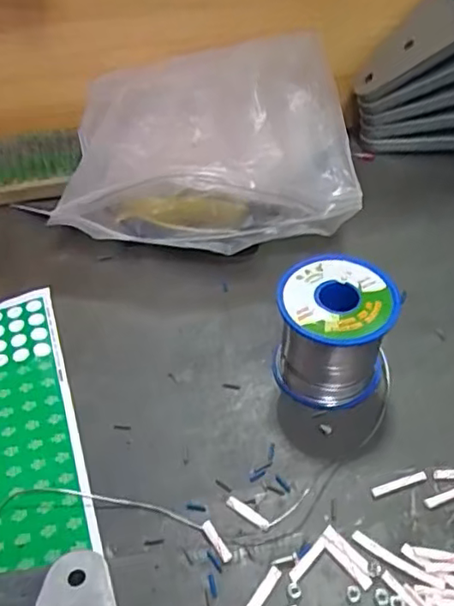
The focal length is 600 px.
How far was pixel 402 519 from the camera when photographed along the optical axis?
30.2cm

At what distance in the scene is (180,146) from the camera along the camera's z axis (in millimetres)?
420

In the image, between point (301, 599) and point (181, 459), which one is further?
point (181, 459)

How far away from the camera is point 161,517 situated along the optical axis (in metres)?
0.304

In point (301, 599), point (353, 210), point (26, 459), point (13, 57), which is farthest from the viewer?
point (13, 57)

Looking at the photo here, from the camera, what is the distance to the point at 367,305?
322 millimetres

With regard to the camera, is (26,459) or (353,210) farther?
(353,210)

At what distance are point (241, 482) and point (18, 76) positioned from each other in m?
0.358

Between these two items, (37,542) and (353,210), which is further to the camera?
(353,210)

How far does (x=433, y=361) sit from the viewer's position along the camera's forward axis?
0.376 meters

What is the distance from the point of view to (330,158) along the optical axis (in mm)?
428

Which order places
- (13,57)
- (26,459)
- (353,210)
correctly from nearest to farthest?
(26,459) → (353,210) → (13,57)

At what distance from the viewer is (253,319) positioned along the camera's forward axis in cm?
40.0

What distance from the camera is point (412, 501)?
30.8 centimetres

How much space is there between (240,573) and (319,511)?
5.3cm

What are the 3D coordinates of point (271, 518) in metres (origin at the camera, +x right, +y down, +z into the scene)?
(0.023, 0.111, 0.302)

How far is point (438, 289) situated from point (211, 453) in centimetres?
20.2

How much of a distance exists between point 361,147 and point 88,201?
25.8 cm

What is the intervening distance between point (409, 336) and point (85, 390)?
0.209 m

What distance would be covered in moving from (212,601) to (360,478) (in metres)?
0.101

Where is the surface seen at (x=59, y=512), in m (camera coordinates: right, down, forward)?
(-0.087, 0.109, 0.307)

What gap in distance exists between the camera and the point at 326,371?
337mm

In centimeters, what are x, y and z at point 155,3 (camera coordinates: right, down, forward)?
(-5.5, -22.9, 47.7)
